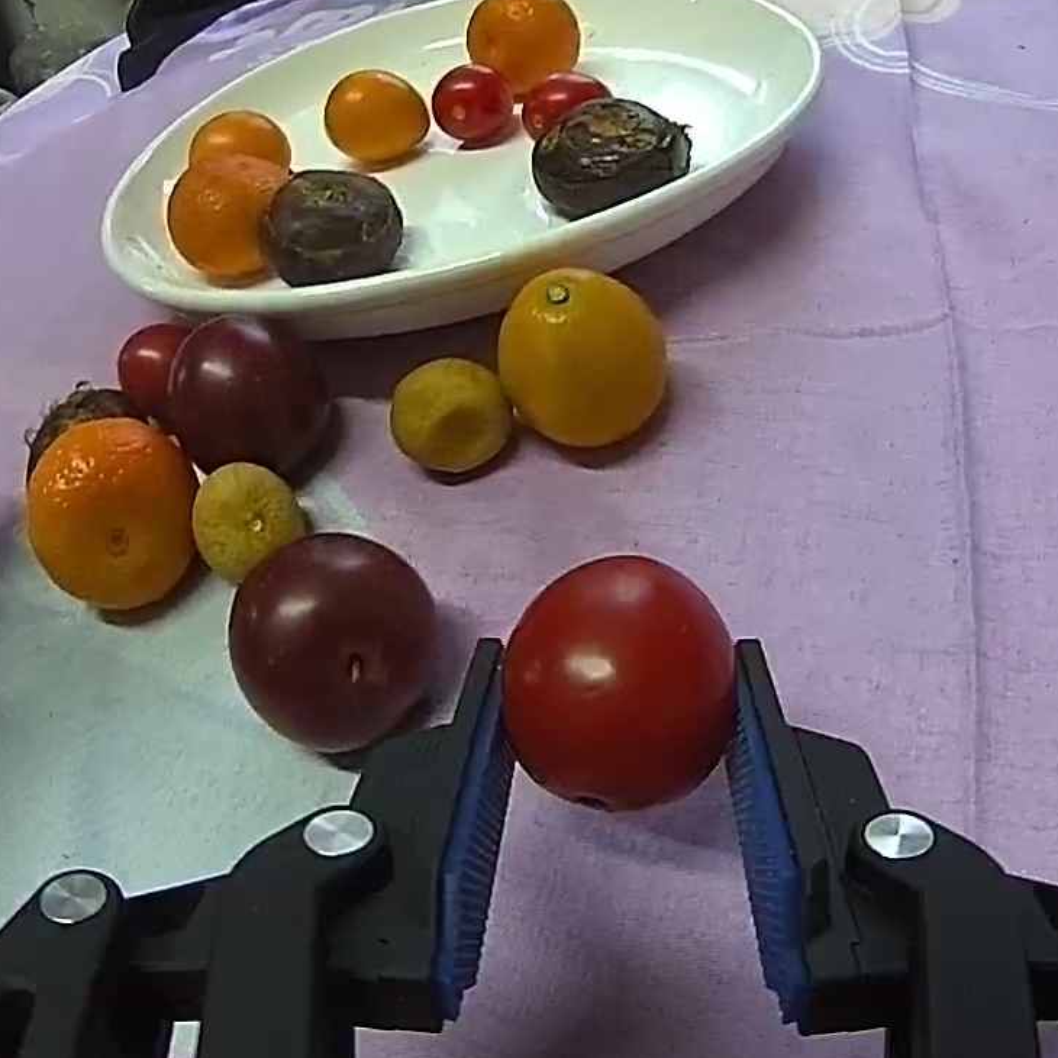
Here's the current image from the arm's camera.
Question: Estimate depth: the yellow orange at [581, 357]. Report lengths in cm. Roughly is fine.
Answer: Approximately 18 cm.

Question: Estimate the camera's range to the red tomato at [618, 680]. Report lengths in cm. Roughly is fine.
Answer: Roughly 10 cm from the viewpoint.

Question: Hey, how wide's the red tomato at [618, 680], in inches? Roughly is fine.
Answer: About 1 in across.

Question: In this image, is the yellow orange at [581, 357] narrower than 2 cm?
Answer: no

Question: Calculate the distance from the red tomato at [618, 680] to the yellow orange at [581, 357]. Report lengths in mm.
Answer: I get 93 mm.

